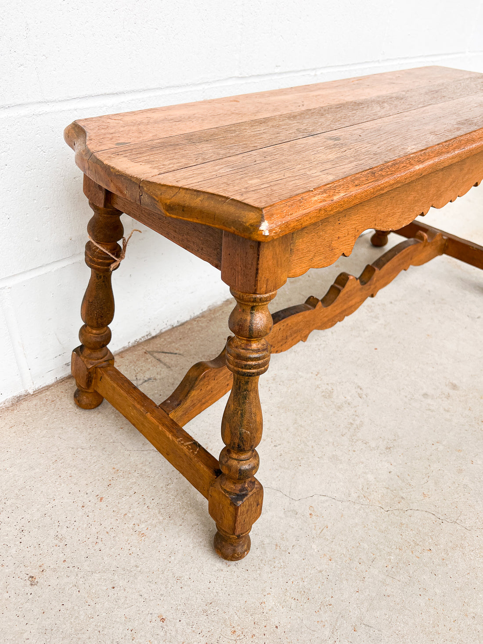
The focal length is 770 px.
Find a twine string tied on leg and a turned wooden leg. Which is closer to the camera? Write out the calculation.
Twine string tied on leg: at (120, 253), depth ≈ 113.9 cm
Turned wooden leg: at (241, 429), depth ≈ 98.3 cm
Comparison: 98.3 < 113.9
Closer to the camera: turned wooden leg
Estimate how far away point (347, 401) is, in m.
1.334
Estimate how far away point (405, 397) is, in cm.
135.6
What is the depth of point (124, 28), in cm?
116.4
